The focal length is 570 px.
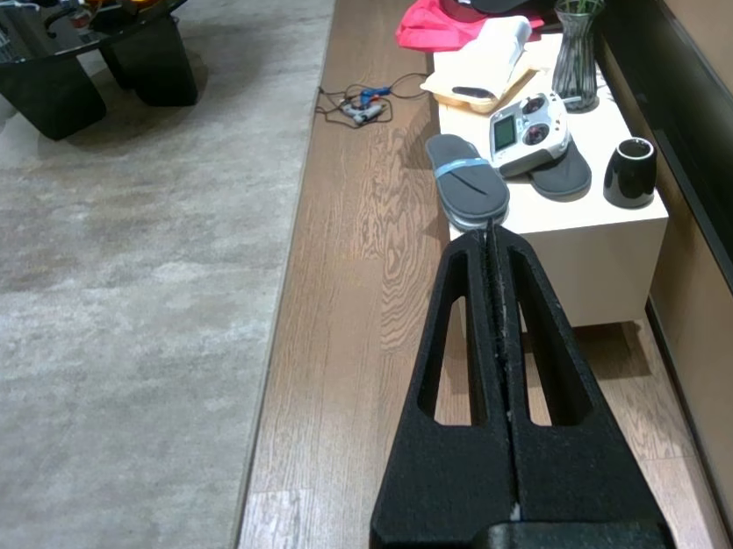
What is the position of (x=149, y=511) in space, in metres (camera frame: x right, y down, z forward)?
(-0.431, 0.474, 1.193)

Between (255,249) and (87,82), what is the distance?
1.070 metres

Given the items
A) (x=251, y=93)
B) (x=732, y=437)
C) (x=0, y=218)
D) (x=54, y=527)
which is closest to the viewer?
(x=732, y=437)

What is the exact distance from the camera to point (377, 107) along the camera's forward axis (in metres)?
2.011

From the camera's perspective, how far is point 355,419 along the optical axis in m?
1.233

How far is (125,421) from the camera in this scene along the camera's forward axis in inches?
53.11

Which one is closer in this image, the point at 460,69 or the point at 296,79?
the point at 460,69

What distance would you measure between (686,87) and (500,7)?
2.116 feet

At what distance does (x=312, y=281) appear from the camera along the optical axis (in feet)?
5.001

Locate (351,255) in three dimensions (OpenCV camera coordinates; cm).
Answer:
(-4.0, -5.5, 156.1)

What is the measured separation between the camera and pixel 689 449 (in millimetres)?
1043

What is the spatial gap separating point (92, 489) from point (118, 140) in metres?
1.340

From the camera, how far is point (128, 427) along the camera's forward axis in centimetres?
133.6

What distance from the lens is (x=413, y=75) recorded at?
2.115 metres

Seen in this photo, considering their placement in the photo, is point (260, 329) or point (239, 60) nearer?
point (260, 329)

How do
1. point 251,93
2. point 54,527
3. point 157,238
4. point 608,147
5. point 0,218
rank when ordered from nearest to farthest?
1. point 608,147
2. point 54,527
3. point 157,238
4. point 0,218
5. point 251,93

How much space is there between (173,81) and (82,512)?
1.541 metres

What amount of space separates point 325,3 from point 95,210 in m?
1.469

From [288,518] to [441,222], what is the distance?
0.828 m

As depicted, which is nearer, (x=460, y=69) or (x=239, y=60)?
(x=460, y=69)

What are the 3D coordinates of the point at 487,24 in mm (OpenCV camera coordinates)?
(290, -607, 1323)

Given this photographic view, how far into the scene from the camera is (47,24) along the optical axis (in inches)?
72.88

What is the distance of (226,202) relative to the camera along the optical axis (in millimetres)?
1808
